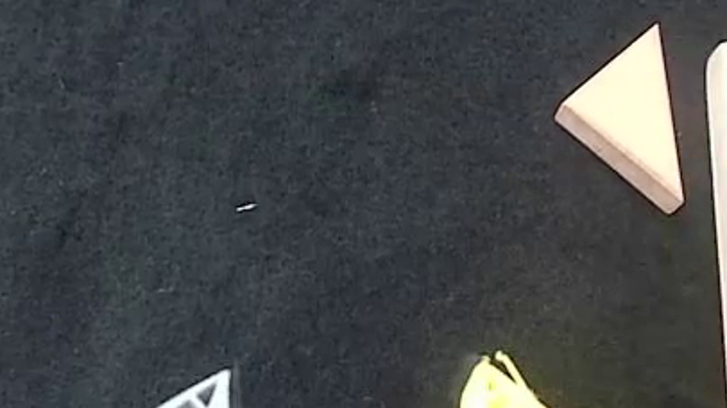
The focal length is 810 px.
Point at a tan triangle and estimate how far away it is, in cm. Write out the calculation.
Position in the image: (618, 115)
Edge pixels: (570, 132), (669, 118)
Span in pixels = √((669 − 570)² + (132 − 118)²) = 100 px
Real span ≈ 2.2 cm
Distance = focal length × real span / span in pixels = 810 × 2.2 / 100 = 17.8 cm
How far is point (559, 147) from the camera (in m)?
0.19
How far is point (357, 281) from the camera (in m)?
0.18
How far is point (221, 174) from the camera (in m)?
0.19
